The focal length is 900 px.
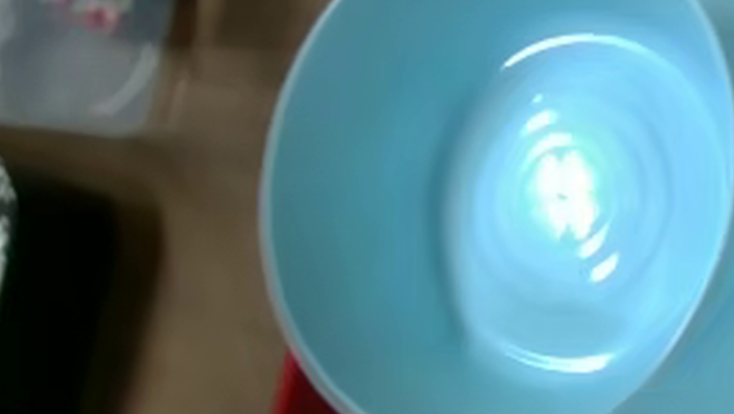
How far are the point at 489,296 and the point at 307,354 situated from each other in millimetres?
52

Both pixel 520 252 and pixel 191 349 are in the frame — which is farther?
pixel 191 349

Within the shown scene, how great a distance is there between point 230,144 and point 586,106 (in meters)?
0.139

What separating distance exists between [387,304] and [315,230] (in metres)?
0.026

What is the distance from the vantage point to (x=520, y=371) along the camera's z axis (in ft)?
0.737

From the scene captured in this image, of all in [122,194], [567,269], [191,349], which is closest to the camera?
[567,269]

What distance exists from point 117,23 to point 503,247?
0.169 meters

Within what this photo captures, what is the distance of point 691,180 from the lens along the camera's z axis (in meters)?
0.201

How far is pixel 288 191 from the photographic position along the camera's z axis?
0.225m

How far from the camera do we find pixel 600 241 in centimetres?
21.5

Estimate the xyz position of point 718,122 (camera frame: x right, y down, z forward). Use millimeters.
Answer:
(77, -18, 185)

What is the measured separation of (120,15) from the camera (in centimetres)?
32.7

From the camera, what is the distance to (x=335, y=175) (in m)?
0.230

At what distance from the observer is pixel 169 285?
1.077 feet

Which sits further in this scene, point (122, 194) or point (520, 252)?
point (122, 194)

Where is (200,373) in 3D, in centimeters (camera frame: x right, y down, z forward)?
(-5.3, 5.5, 31.3)

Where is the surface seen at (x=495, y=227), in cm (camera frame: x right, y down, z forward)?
(3.5, 0.5, 23.6)

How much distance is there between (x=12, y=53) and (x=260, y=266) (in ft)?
0.330

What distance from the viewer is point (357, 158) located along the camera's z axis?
233 millimetres

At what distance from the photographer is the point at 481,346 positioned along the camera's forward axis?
232mm

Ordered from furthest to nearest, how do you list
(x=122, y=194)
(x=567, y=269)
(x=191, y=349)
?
(x=122, y=194)
(x=191, y=349)
(x=567, y=269)

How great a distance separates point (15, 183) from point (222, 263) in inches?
2.92
